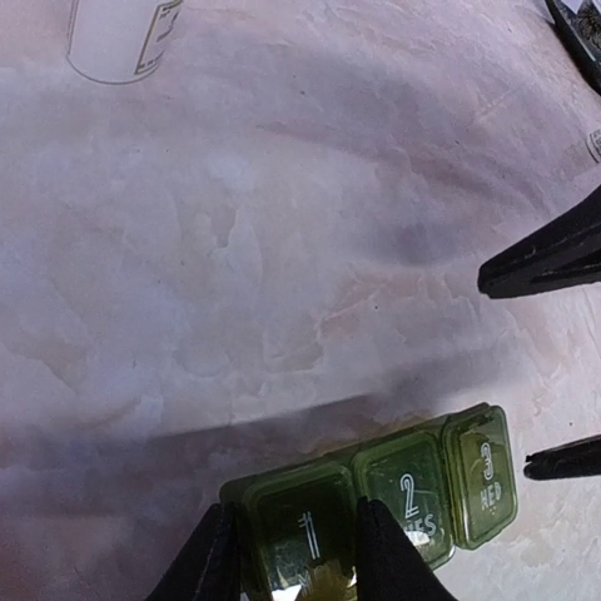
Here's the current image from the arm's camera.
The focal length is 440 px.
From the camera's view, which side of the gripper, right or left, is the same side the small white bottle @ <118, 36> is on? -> left
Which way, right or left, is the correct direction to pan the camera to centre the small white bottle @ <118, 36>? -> left
